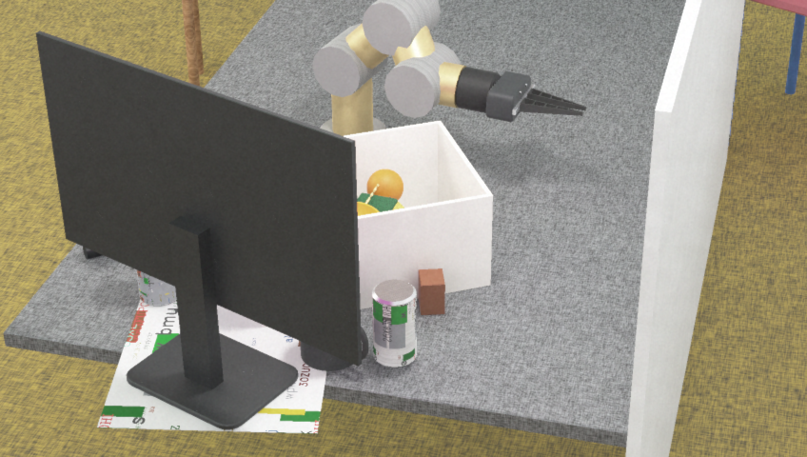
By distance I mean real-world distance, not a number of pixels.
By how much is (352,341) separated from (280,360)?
0.940 ft

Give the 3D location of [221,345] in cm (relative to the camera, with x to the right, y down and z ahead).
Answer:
(-27.9, 17.9, 242.2)

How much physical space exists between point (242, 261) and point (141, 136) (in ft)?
0.737

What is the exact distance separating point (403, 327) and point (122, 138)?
0.496 metres

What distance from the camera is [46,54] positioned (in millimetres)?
2250

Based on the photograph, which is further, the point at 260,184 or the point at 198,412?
the point at 198,412

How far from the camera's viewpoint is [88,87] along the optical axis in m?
2.225

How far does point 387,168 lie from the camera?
2699 millimetres

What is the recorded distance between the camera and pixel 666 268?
228.3cm

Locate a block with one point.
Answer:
[431, 291]

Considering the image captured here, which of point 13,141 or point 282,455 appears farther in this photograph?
point 13,141

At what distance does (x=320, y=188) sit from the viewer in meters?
2.033

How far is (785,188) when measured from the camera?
4.022 m

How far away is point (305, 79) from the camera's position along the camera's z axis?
126.10 inches

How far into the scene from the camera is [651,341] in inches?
85.45

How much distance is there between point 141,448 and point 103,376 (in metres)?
0.266

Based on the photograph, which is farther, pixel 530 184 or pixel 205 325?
pixel 530 184

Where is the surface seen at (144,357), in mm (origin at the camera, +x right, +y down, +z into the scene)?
(-396, 197, 2414)
